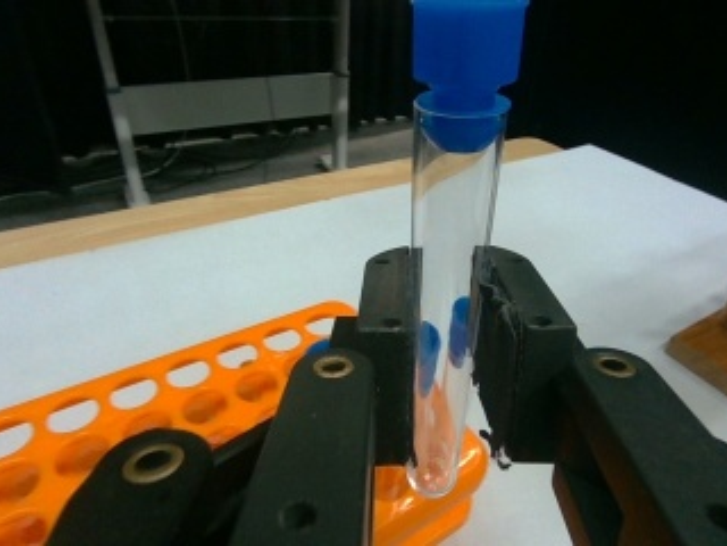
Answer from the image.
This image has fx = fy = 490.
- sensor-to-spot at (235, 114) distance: 174.7 centimetres
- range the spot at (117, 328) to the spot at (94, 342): 1.5 centimetres
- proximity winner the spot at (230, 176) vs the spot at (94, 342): The spot at (94, 342)
